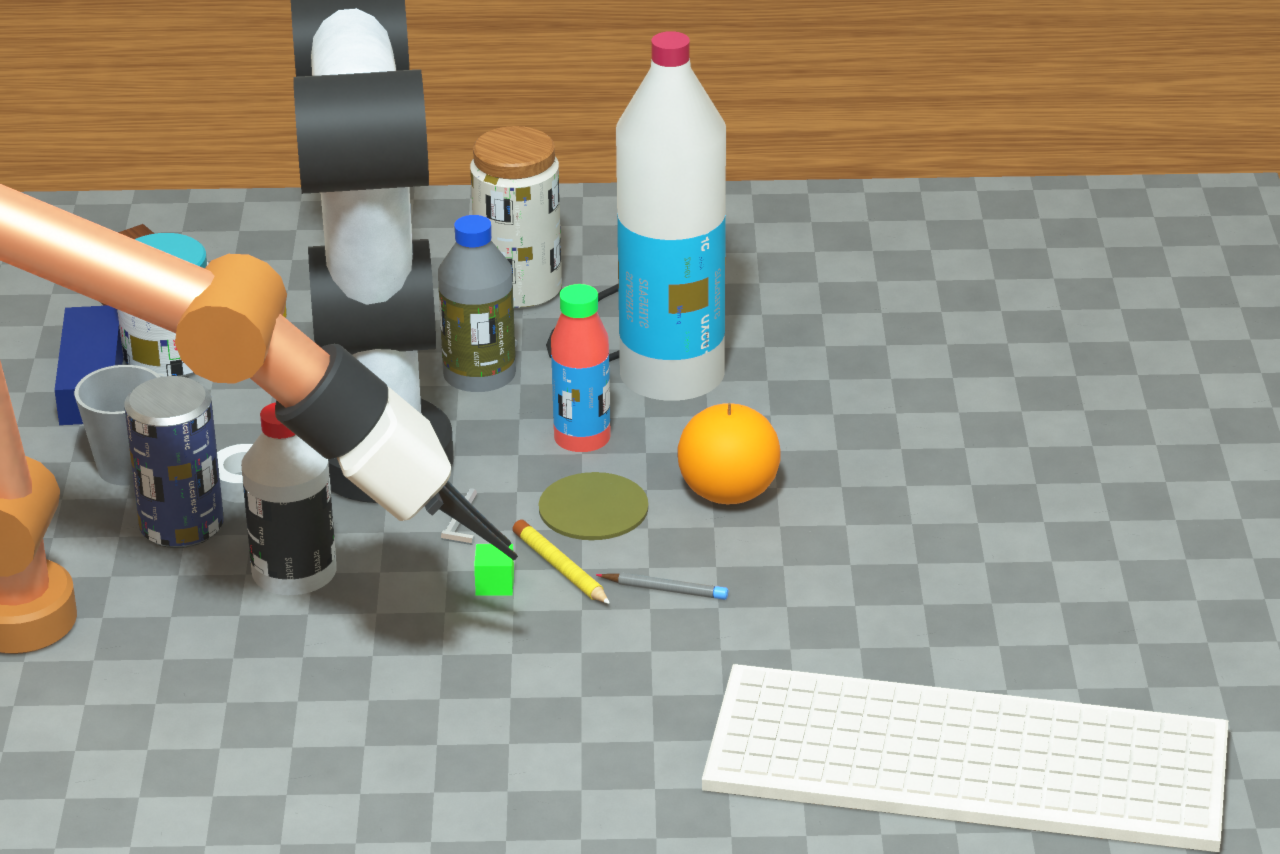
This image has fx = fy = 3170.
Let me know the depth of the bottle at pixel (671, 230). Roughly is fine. I'd say 8 feet.
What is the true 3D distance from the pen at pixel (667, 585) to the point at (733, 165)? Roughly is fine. I get 7 feet.
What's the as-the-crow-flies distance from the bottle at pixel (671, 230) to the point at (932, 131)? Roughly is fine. Roughly 7 feet in a straight line.
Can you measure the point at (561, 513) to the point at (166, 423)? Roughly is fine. ~1 foot
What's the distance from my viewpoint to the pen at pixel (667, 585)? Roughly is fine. Estimated at 8 feet.
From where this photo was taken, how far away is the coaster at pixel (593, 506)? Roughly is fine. 8 feet from the camera.
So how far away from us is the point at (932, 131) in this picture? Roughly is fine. Maybe 15 feet.
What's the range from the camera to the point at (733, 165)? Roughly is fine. Depth: 15 feet.
